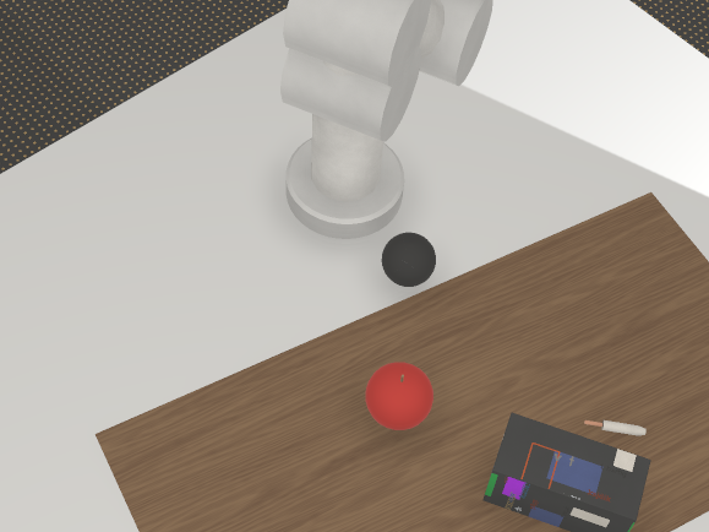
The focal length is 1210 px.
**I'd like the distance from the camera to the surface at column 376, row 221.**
1.30 m

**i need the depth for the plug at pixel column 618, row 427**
1.19 m

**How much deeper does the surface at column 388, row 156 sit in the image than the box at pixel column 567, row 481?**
0.24 m

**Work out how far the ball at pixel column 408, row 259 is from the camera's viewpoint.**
1.24 m

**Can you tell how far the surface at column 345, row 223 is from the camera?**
1.28 m

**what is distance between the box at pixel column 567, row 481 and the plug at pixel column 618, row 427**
0.13 m

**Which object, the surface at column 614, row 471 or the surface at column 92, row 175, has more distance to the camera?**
the surface at column 92, row 175

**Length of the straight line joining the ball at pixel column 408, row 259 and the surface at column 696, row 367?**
0.31 m

